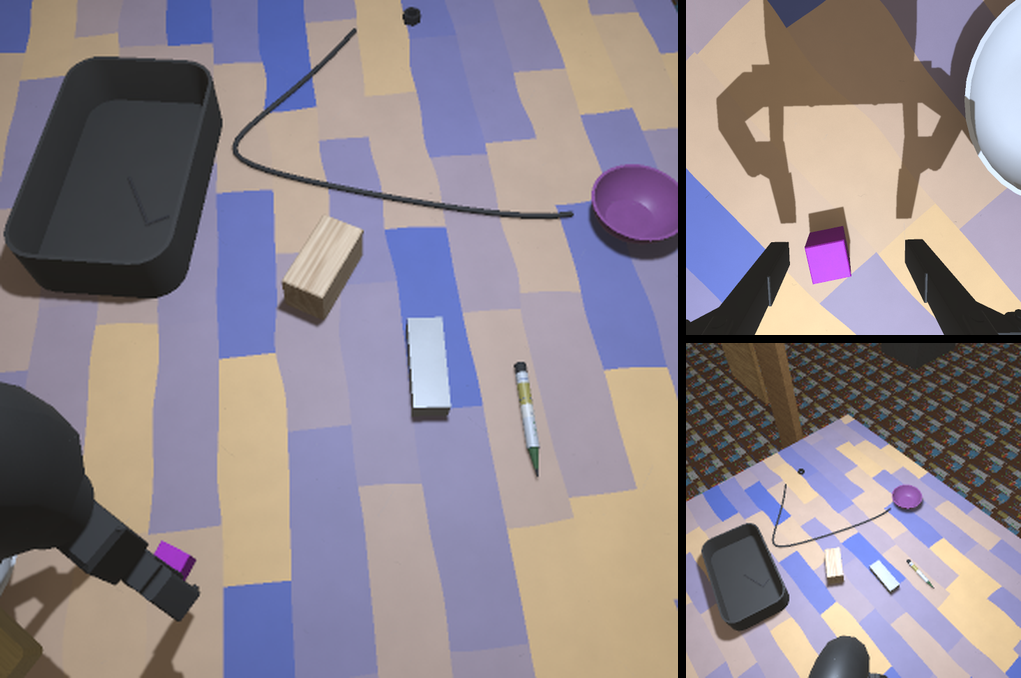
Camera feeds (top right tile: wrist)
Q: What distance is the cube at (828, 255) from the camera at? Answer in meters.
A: 0.140 meters.
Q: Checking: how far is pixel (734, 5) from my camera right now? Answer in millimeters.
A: 145 millimeters.
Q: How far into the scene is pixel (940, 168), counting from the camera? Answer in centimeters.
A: 16.4 centimeters.
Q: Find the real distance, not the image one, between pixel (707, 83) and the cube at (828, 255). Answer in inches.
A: 5.4 inches.
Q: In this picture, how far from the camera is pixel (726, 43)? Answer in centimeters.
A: 14.7 centimeters.
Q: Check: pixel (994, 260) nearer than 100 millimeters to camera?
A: Nope.
